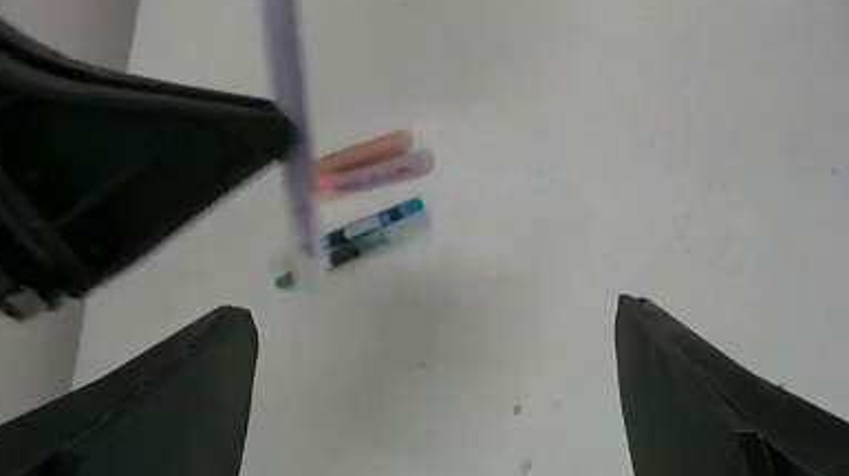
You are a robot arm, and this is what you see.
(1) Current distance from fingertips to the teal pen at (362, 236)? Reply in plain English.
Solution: Around 36.5 cm to the teal pen at (362, 236).
